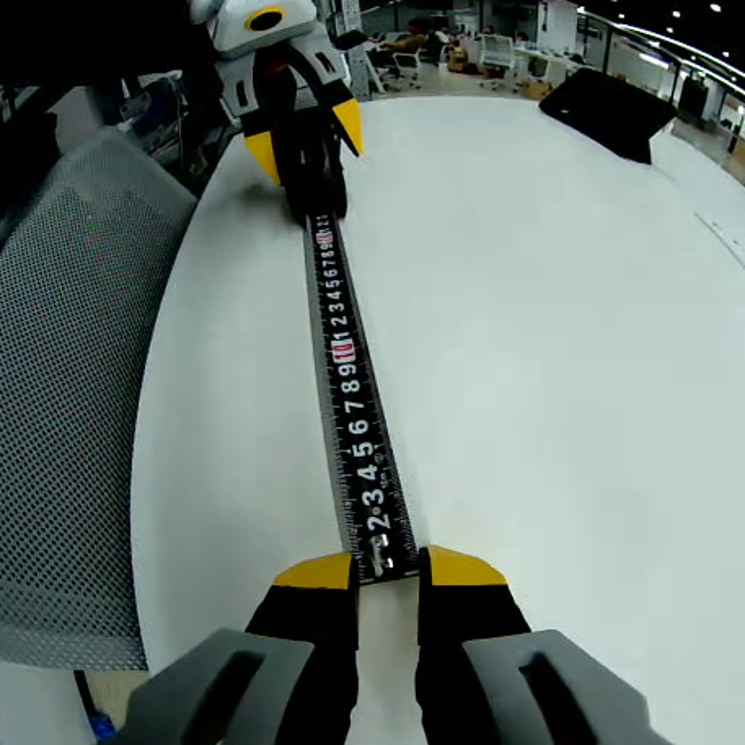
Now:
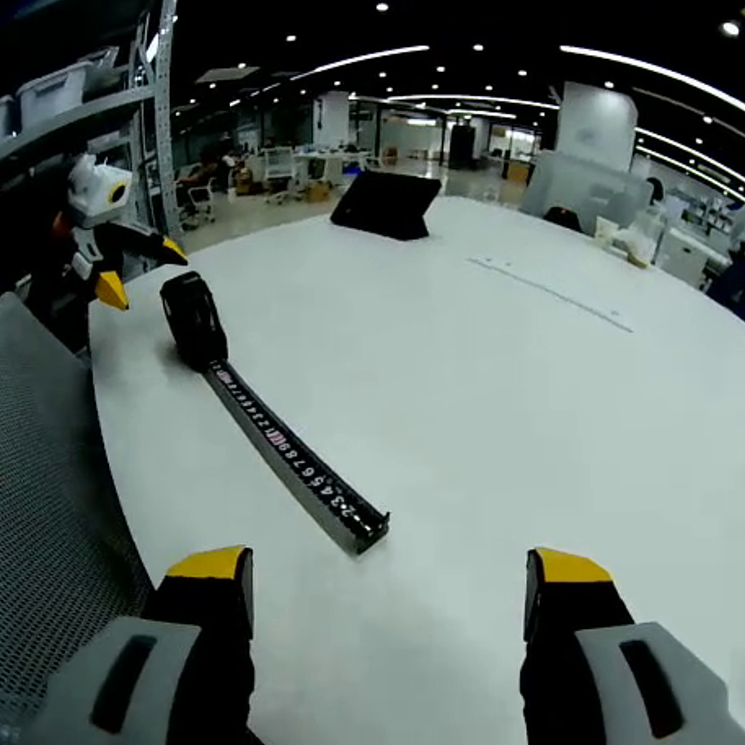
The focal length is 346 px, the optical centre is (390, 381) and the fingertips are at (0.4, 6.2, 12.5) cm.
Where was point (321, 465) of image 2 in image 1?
[375, 402]
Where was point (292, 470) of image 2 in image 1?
[332, 394]
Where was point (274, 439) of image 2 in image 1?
[338, 346]
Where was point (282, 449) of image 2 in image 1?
[340, 361]
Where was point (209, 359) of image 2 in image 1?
[316, 213]
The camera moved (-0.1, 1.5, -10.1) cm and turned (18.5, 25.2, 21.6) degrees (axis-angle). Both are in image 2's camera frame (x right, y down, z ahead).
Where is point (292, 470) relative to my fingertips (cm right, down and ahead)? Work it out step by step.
Match in image 1: (332, 394)
Lens distortion: small
Corrected for the turn = (332, 394) rotated by (-18.5, -25.2, -21.6) degrees = (177, 588)
Disparity in y = 588 - 470 = 118 px
Pixels from centre = 588 - 381 = 207 px
Depth = (focal length * move down - pixels from centre * move ahead) / disparity = (346 * 1.5 - 207 * (-10.1)) / 118 = (519 - (-2090.7)) / 118 = 2609.7 / 118 = 22.1 cm
Right of the camera ~ -6.5 cm
Down from the camera ~ 6.0 cm
From the fingertips = (right, down, depth) - fingertips = (-6.5, 6.0, 22.1) - (0.4, 6.2, 12.5) = (-6.9, -0.2, 9.6) cm
Would the fingertips close on that exact spot? no
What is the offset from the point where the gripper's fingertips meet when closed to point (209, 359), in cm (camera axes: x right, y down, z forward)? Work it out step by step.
Match in image 1: (316, 213)
Lens distortion: too large to triangulate
Depth by eye ~ 30.1 cm
Right of the camera ~ -17.4 cm
Down from the camera ~ -2.1 cm
From the fingertips = (right, down, depth) - fingertips = (-17.4, -2.1, 30.1) - (0.4, 6.2, 12.5) = (-17.8, -8.3, 17.6) cm
Would the fingertips close on that exact spot? no
